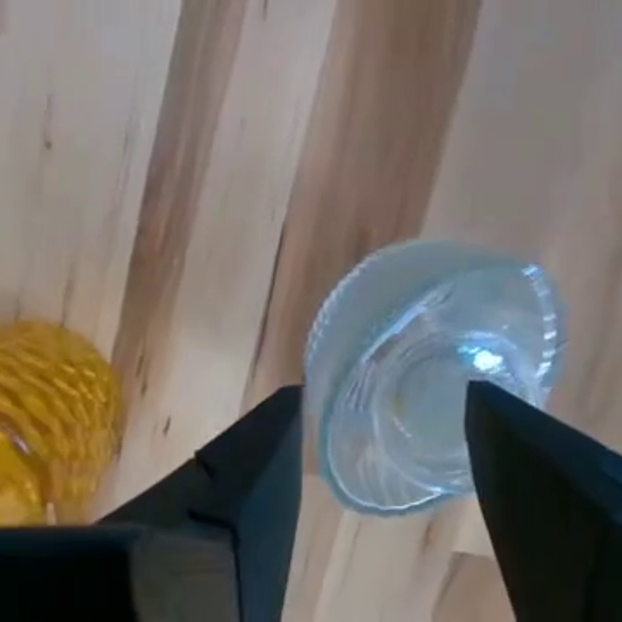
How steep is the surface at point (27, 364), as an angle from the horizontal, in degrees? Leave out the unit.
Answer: 83
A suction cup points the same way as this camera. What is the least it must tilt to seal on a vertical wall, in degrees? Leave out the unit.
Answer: 79
